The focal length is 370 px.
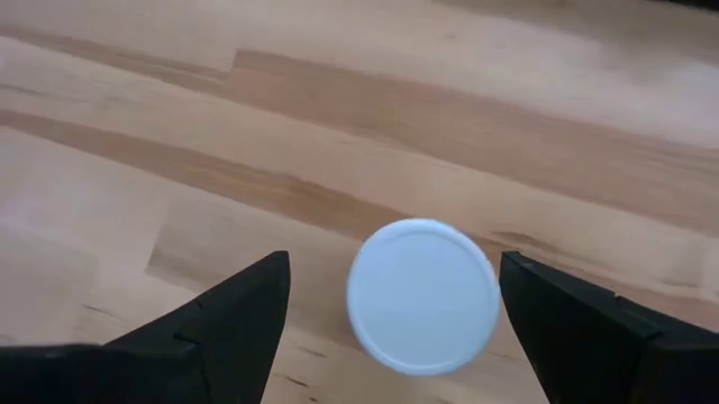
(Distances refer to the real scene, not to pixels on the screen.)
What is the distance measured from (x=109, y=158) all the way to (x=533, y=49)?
0.660 ft

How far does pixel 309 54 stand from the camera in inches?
6.64

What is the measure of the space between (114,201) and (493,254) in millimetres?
172

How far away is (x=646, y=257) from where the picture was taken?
5.58 inches

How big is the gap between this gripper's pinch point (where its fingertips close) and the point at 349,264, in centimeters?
4.7

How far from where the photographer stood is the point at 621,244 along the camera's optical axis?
14.3 cm

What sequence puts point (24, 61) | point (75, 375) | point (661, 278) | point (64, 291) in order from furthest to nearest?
1. point (24, 61)
2. point (64, 291)
3. point (661, 278)
4. point (75, 375)

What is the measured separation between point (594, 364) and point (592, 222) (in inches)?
3.69

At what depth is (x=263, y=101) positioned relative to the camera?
0.167m

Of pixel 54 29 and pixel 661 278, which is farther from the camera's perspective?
pixel 54 29

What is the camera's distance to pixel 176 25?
7.02 inches

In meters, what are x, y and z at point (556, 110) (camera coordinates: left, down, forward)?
(-0.081, -0.039, 0.153)

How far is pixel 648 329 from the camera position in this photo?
2.39 inches

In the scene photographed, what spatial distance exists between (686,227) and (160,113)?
233mm

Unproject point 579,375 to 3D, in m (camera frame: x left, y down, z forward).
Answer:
(-0.043, 0.035, 0.073)

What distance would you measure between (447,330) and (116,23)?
21.4 cm

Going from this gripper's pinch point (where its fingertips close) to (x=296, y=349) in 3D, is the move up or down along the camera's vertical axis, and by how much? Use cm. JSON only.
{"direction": "down", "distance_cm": 4.2}

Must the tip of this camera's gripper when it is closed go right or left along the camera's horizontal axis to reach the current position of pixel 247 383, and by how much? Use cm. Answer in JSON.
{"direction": "left", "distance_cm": 3.6}

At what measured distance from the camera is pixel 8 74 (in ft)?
0.605

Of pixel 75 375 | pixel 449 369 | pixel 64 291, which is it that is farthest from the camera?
pixel 64 291

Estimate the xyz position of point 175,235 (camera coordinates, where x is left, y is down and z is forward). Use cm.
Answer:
(8.5, 1.4, 16.2)

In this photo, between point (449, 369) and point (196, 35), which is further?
point (196, 35)

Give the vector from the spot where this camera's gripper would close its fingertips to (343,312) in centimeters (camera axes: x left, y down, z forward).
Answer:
(1.9, 2.7, 4.1)

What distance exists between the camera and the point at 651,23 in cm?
15.5

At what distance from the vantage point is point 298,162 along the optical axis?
0.529 feet

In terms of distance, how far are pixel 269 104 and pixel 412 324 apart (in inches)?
4.93
